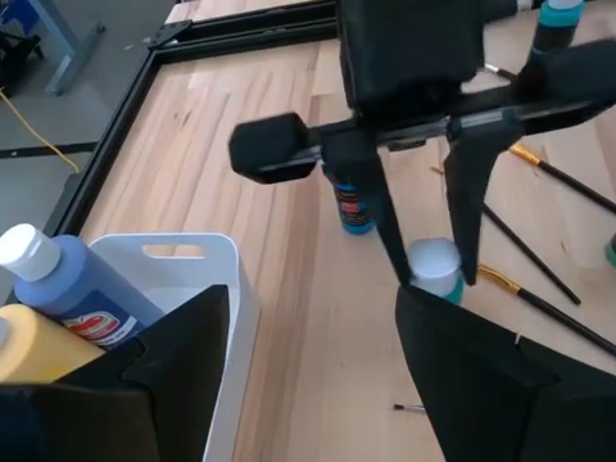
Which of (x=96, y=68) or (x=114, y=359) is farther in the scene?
(x=96, y=68)

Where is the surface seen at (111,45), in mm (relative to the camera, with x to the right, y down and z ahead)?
(-1246, -1173, 2537)

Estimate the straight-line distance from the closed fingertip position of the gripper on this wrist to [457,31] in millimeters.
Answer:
113

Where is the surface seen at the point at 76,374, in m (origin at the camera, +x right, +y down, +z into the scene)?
(-0.036, 0.022, 0.061)

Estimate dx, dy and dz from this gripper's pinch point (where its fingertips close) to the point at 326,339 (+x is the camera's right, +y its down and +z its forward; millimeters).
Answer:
(12, 66, 221)

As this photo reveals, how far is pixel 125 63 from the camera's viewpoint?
2391 mm

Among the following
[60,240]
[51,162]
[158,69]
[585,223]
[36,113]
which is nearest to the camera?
[60,240]

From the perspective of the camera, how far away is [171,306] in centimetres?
37.0

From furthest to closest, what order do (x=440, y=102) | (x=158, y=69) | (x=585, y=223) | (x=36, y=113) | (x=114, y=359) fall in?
1. (x=36, y=113)
2. (x=158, y=69)
3. (x=585, y=223)
4. (x=440, y=102)
5. (x=114, y=359)

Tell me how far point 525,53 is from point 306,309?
379 millimetres

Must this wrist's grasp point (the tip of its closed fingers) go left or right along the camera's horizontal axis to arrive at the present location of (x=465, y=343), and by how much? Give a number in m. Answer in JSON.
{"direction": "right", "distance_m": 0.026}

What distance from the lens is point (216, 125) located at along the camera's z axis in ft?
1.69

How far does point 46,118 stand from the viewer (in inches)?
87.02

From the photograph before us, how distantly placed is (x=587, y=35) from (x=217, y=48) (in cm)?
45.5

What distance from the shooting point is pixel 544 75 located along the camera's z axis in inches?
7.40

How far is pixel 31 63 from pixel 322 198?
120.17 inches

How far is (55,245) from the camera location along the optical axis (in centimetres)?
25.0

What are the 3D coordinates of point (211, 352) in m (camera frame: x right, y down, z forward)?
(-0.021, 0.026, 0.087)

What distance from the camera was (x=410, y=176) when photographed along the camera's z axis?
0.41 m

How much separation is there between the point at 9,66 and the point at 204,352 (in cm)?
315.9

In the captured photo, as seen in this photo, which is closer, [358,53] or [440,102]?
[358,53]

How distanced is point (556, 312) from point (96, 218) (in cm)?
45.3

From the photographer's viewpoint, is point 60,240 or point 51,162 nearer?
point 60,240

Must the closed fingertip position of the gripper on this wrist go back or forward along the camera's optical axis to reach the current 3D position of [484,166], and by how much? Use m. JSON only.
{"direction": "forward", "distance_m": 0.092}

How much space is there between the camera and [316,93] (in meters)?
0.51

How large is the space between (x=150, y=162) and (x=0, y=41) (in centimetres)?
271.3

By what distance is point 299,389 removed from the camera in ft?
1.03
